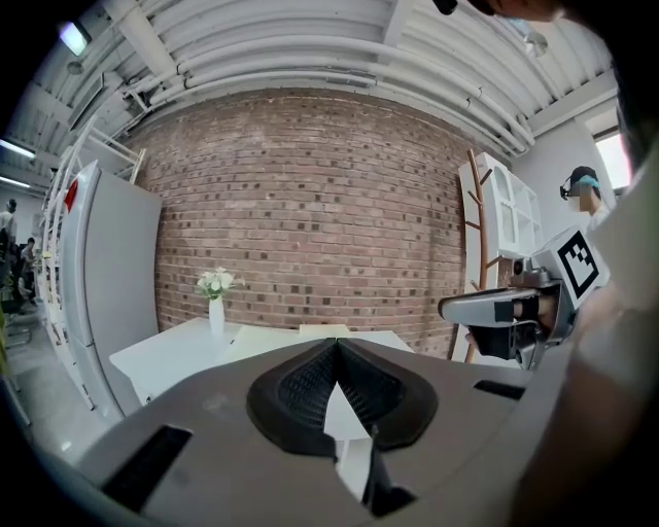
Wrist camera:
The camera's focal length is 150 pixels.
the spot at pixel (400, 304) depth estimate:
897 mm.
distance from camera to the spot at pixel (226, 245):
792 mm.
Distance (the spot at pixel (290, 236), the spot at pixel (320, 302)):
401 mm.
